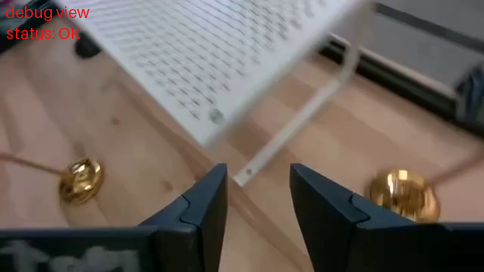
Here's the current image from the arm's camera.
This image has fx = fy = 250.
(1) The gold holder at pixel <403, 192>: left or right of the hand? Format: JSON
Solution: {"value": "right"}
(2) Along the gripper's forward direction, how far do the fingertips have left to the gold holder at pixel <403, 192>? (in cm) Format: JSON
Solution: {"value_cm": 11.1}
